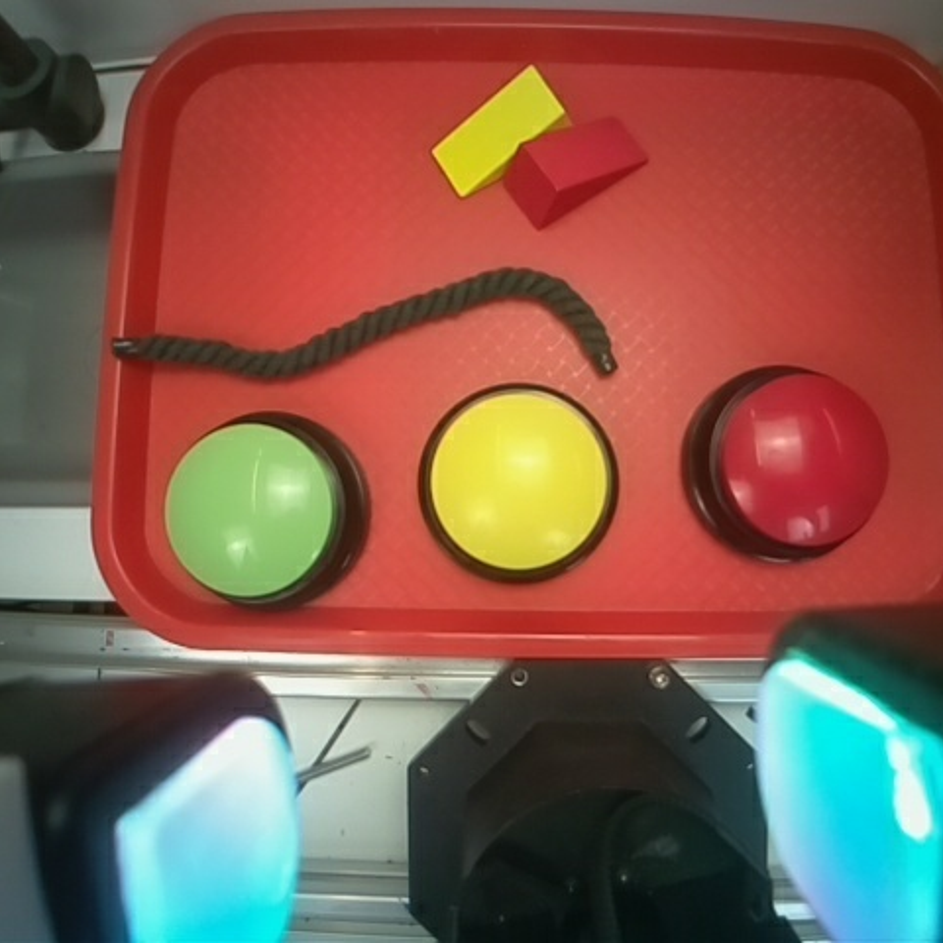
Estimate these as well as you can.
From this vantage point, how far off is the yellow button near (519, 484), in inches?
10.3
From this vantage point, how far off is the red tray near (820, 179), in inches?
12.3
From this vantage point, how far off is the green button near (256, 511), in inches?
10.2
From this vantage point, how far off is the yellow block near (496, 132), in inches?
11.6
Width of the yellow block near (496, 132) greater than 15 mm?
Yep
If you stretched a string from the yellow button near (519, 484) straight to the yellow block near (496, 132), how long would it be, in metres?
0.166
